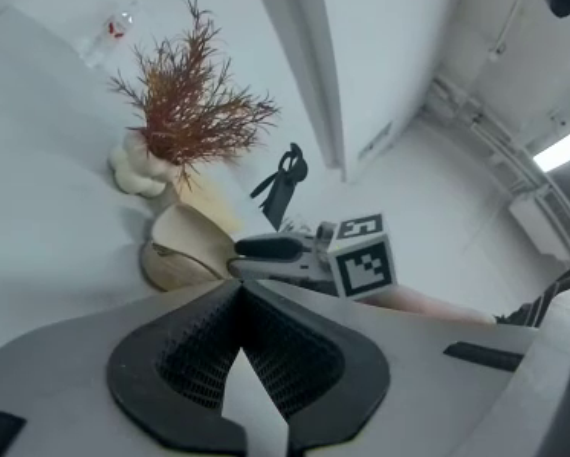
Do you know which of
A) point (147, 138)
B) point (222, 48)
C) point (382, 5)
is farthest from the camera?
point (382, 5)

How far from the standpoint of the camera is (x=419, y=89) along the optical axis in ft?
7.108

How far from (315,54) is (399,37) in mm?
652

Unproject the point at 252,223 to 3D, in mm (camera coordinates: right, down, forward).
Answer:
(-106, -14, 778)

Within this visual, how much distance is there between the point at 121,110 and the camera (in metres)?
0.427

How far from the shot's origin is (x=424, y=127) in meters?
3.057

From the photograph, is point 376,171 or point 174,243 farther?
point 376,171

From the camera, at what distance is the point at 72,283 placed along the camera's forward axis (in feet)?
0.522

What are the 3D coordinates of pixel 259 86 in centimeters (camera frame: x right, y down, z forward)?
(-10.1, -66.3, 94.8)

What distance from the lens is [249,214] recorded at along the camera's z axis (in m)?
0.827

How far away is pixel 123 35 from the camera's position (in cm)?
36.5

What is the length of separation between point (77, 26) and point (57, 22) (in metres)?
0.057

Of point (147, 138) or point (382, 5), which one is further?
point (382, 5)

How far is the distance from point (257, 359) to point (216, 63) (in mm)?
920

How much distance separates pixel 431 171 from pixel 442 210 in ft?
1.755

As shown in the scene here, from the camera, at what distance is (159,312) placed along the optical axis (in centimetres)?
7.3

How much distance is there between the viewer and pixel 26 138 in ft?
0.513
